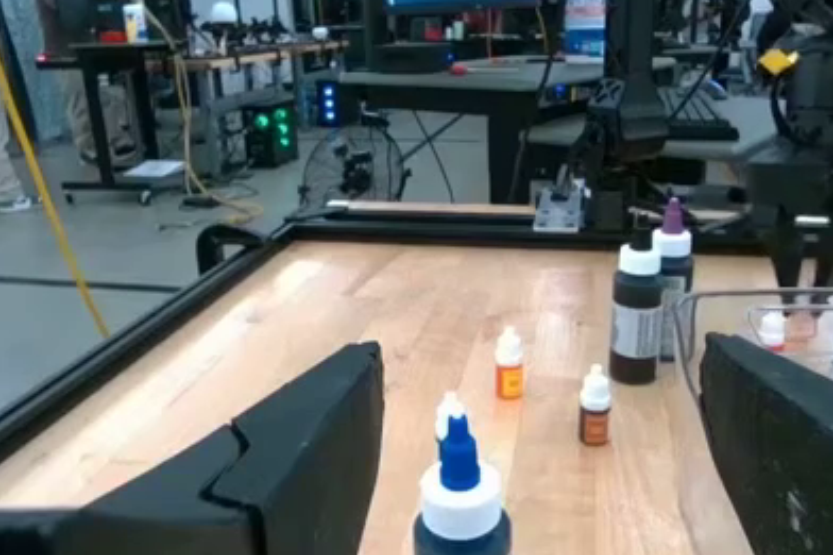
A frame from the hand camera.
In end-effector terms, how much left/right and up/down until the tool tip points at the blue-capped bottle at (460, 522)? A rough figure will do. Go 1 centimeter left and 11 centimeters down.
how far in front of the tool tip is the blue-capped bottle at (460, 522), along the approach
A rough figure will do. Roughly 8 centimeters ahead of the tips.
